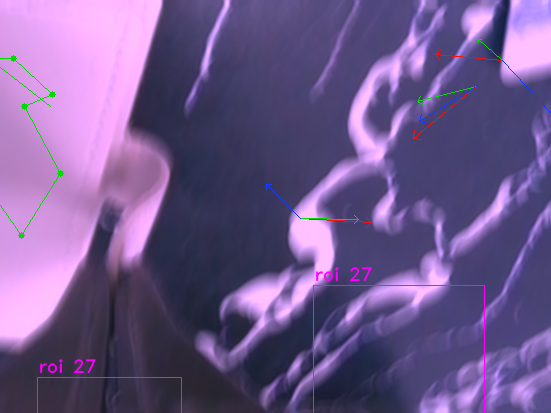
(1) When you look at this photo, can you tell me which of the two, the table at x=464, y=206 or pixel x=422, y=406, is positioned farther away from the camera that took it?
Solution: pixel x=422, y=406
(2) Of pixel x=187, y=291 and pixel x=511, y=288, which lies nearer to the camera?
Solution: pixel x=187, y=291
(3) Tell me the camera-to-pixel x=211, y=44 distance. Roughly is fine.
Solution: approx. 16 cm
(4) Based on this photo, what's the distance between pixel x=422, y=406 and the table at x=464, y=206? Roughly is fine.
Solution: approx. 10 cm
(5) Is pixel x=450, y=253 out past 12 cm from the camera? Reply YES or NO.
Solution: YES
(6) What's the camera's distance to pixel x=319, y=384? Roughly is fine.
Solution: approx. 27 cm
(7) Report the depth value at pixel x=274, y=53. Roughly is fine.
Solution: approx. 17 cm
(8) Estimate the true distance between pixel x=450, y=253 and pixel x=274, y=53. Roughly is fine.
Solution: approx. 10 cm
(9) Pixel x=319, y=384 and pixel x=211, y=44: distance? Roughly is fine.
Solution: approx. 15 cm
